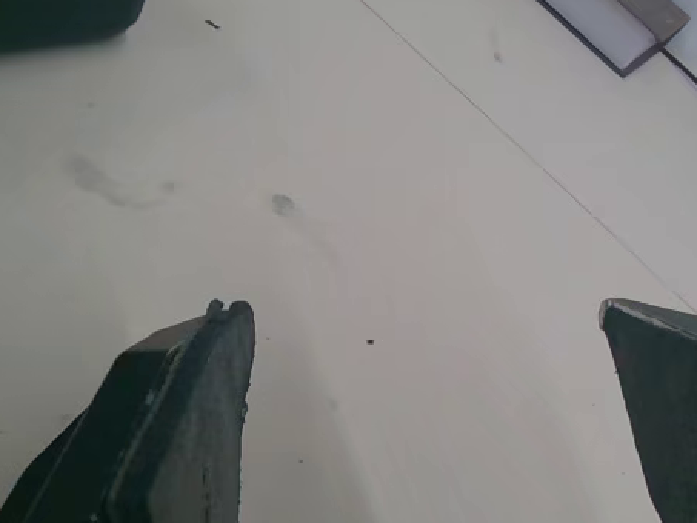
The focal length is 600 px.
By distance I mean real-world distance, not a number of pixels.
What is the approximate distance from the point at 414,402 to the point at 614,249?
17.6 cm

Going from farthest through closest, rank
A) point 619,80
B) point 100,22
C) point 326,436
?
point 619,80 > point 100,22 > point 326,436

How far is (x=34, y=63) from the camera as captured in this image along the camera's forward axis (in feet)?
0.55

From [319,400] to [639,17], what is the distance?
427 millimetres

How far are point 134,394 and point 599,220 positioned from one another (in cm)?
28.0

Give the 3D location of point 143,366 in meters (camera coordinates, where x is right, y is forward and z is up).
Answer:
(-0.024, 0.069, -0.012)

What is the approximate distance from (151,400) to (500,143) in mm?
264

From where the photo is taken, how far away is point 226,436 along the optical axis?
80 mm

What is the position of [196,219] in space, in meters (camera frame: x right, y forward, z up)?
(-0.041, 0.164, 0.011)

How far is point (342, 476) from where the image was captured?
13.6 cm

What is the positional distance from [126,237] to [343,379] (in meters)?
0.06

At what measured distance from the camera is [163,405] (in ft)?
0.21

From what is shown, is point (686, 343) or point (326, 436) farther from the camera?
point (326, 436)

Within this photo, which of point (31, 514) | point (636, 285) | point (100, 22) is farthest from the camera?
point (636, 285)

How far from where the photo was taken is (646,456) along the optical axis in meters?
0.08

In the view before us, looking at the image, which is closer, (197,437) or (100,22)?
(197,437)

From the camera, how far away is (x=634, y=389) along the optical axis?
0.285 ft

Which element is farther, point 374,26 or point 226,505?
point 374,26

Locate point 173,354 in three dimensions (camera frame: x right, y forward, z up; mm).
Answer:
(-21, 72, -11)

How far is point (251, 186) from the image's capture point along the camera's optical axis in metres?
0.18

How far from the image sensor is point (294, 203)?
19.1cm

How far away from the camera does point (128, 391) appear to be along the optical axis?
0.07 m

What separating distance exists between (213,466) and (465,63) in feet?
0.99
